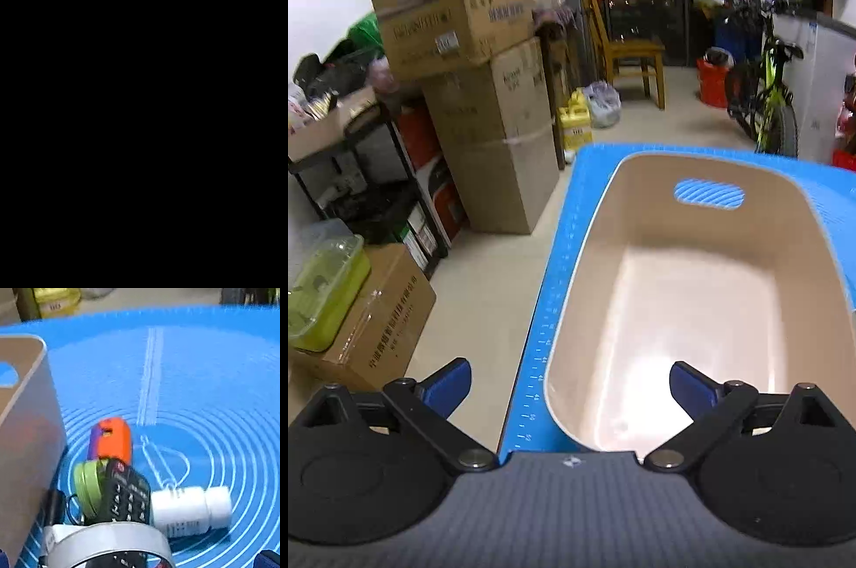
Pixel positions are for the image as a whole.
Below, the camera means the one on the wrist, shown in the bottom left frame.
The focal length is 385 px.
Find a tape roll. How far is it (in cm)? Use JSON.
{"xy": [110, 541], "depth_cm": 21.3}
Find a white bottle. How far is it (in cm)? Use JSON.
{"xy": [190, 510], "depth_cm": 28.0}
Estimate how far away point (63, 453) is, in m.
0.39
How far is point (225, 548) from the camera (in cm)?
29.1
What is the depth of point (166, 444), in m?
0.38
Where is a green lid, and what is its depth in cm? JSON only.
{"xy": [87, 482], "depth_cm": 29.8}
